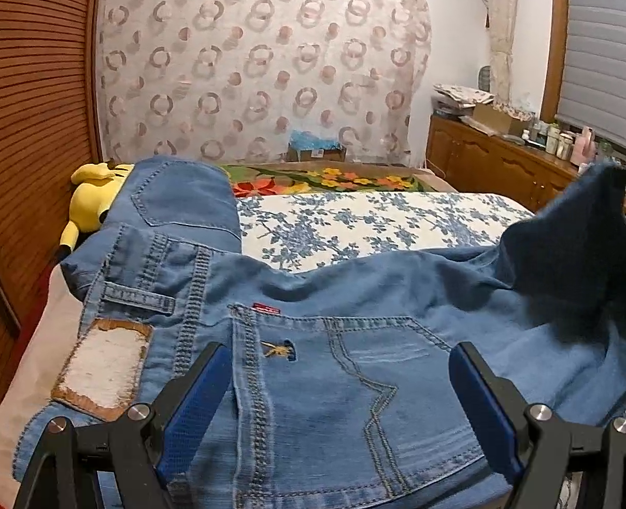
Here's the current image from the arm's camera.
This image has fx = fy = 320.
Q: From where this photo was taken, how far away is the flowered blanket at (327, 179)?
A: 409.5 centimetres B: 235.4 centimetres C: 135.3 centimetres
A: C
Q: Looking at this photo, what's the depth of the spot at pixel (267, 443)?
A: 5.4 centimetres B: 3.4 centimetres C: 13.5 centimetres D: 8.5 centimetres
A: C
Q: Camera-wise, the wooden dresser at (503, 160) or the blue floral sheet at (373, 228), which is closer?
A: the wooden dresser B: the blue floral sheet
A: B
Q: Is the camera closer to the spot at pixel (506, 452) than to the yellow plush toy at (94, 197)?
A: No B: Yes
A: B
